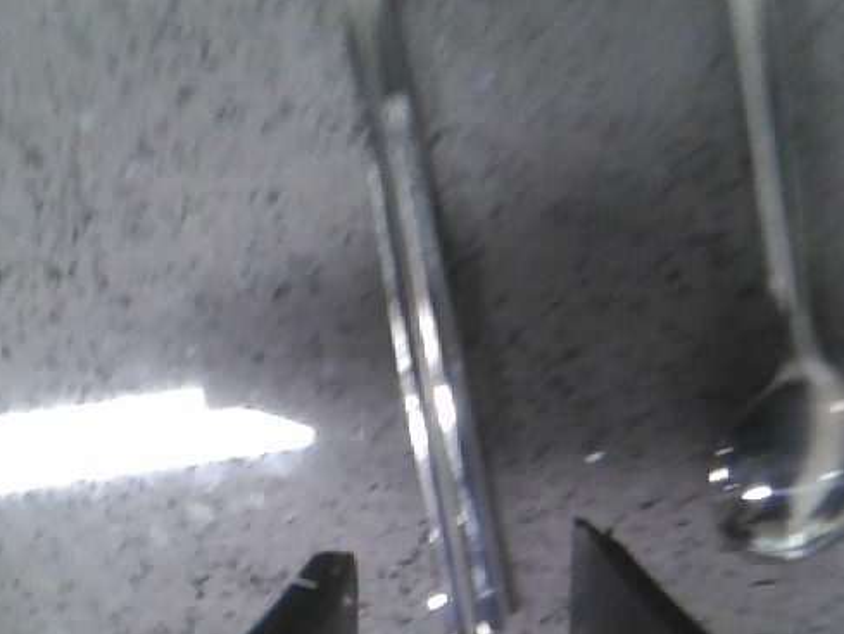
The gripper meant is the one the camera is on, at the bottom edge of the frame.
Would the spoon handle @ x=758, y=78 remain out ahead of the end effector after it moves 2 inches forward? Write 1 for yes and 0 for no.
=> 1
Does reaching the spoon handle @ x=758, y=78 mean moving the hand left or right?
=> right
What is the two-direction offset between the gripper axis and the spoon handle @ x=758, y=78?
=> right 2.3 inches, up 2.6 inches
